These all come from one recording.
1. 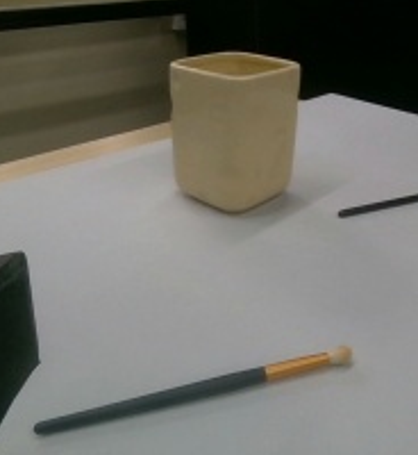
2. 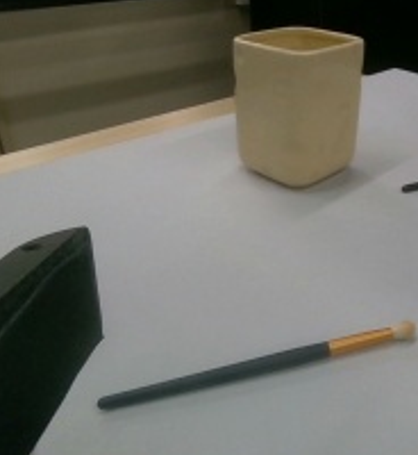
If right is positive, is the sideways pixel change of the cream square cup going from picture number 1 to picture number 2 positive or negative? positive
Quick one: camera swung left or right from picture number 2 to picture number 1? right
